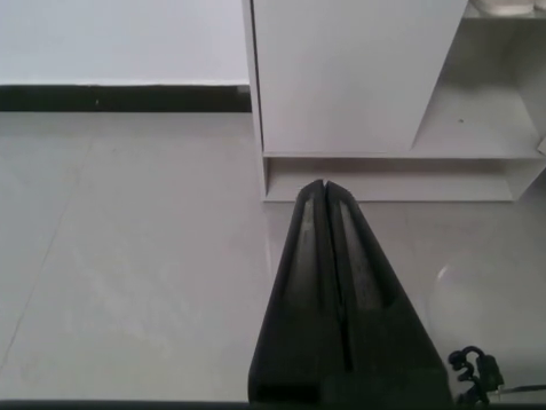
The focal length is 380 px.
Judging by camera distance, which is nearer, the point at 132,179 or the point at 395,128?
the point at 395,128

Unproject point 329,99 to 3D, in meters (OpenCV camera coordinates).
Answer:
(0.084, -0.158, 0.557)

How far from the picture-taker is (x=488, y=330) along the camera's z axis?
0.62 m

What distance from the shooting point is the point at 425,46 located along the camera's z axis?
0.49m

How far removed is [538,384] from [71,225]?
0.88 m

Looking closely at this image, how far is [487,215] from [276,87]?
1.728ft

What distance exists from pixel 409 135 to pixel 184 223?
45.2cm

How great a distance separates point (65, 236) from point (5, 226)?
0.13 metres

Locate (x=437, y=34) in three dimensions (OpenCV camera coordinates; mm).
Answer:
(214, -221, 474)

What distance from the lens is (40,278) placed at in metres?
0.69

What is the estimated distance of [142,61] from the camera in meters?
0.83

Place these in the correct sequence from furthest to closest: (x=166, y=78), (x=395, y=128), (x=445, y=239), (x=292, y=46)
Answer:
(x=166, y=78) → (x=445, y=239) → (x=395, y=128) → (x=292, y=46)

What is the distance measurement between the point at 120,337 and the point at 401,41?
0.62 meters

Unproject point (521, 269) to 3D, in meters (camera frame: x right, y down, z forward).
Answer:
(0.477, 0.124, 0.685)

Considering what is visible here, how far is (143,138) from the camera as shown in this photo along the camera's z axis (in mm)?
879

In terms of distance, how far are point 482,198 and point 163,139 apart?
28.12 inches

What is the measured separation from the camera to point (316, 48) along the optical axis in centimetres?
49.1

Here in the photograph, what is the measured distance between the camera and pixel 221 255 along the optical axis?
709 millimetres

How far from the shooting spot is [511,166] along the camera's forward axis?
74.8 centimetres

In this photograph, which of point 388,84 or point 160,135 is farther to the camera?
point 160,135

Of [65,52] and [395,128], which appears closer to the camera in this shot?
[395,128]

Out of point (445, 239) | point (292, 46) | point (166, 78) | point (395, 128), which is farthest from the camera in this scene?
point (166, 78)

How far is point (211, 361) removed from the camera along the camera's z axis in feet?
1.98
